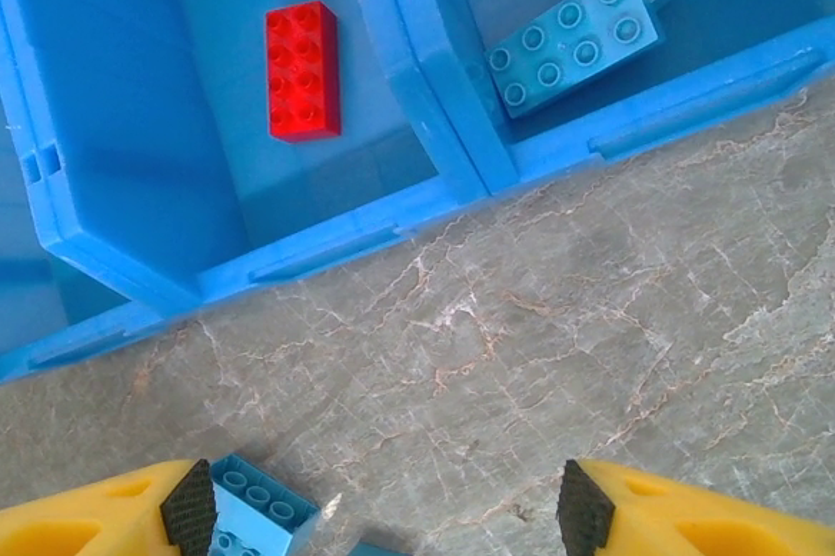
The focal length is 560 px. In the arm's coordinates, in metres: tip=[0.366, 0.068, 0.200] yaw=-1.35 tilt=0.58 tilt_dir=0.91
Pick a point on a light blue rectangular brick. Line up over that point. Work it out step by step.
Light blue rectangular brick: pixel (268, 515)
Spot straight below the gripper: (534, 344)
Gap right in the image ≈ -0.130 m
Gap up in the image ≈ -0.092 m
Image right, in the arm's axes = (cos(yaw), sin(yaw)) = (cos(-1.35), sin(-1.35)) = (0.219, -0.976)
Image up, in the arm's axes = (-sin(yaw), cos(yaw)) = (0.976, 0.219)
Move = gap right × image right + gap up × image up = -0.130 × (0.219, -0.976) + (-0.092) × (0.976, 0.219) = (-0.118, 0.107) m
Goal = tip + move = (0.366, 0.068) + (-0.118, 0.107) = (0.248, 0.175) m
Length of the move = √((-0.118)² + 0.107²) = 0.159 m
Lined up before the move (within 0.02 m)? 0.159 ≥ 0.02, so no
